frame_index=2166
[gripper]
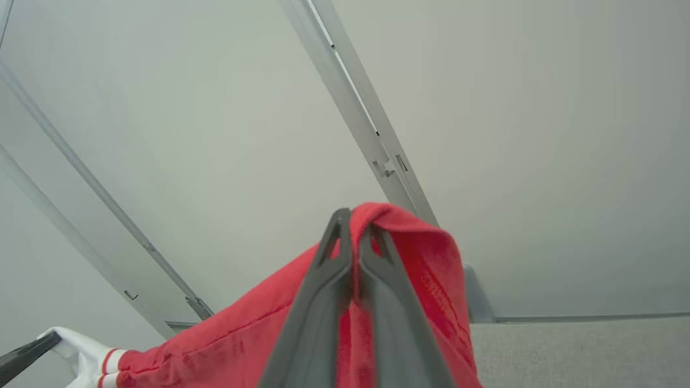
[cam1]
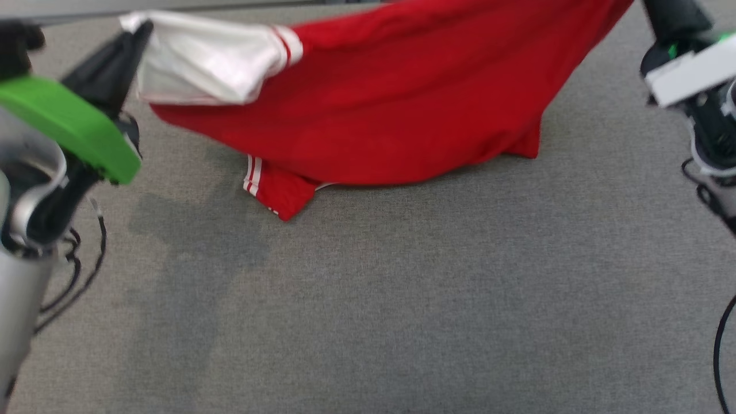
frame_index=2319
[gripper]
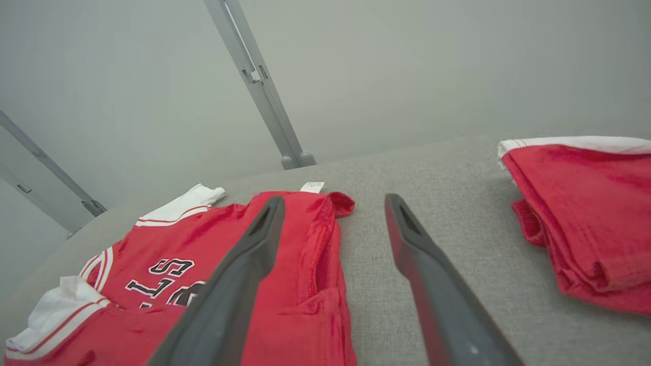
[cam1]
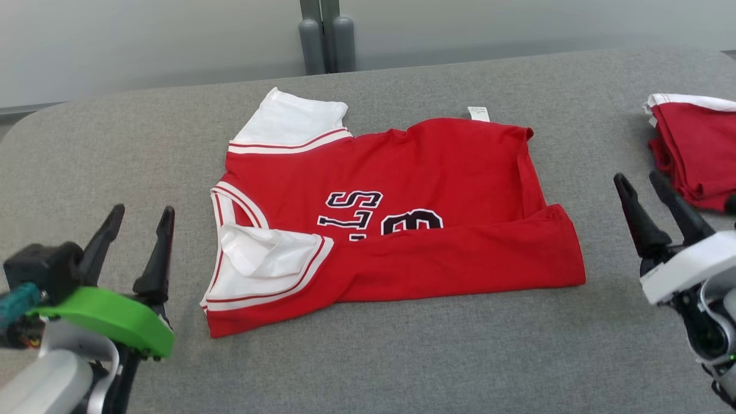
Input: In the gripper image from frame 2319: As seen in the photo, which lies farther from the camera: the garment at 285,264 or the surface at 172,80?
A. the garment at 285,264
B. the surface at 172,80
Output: B
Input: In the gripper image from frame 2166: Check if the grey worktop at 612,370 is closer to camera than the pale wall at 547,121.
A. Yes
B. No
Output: A
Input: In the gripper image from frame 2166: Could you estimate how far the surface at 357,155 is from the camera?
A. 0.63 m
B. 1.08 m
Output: A
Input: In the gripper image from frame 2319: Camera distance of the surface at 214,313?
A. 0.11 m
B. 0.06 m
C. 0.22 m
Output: B
